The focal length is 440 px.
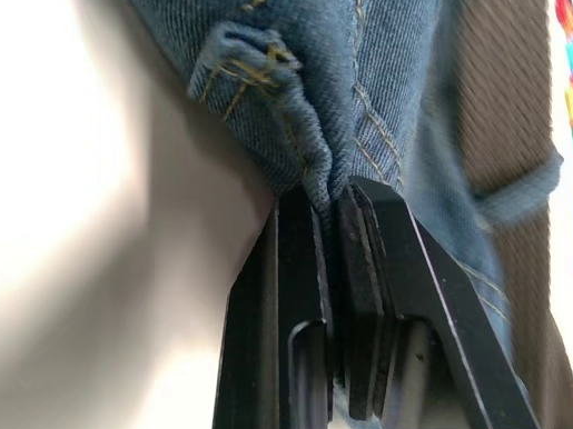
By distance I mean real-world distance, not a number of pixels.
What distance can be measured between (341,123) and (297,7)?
0.067ft

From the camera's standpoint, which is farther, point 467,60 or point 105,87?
point 467,60

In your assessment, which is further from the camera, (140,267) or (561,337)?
(561,337)

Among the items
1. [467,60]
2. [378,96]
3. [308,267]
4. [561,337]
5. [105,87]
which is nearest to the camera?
[308,267]

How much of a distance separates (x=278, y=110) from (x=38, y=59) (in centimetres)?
4.6

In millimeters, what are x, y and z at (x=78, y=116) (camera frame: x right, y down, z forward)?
(-41, -19, 82)

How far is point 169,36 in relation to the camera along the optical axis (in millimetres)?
73

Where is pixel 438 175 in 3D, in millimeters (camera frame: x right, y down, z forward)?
(57, -15, 160)

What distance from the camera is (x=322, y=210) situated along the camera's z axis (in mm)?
73

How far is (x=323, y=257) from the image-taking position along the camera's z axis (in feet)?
0.22

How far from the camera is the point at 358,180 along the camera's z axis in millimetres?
79

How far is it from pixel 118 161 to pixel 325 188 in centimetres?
4.4

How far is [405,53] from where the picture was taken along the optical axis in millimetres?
115

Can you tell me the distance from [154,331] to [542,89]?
151 mm

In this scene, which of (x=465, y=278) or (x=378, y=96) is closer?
(x=465, y=278)

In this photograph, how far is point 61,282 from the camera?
0.08 metres

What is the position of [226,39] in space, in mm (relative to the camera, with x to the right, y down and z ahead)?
(-10, -28, 67)

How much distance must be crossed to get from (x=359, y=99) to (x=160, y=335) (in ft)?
0.24

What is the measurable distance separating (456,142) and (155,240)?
12.0 centimetres

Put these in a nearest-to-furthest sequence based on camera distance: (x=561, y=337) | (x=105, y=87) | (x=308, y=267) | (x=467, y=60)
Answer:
(x=308, y=267) < (x=105, y=87) < (x=467, y=60) < (x=561, y=337)

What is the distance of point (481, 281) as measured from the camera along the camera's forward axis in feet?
0.54

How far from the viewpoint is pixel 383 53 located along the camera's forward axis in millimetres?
109

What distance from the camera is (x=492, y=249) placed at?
0.17m
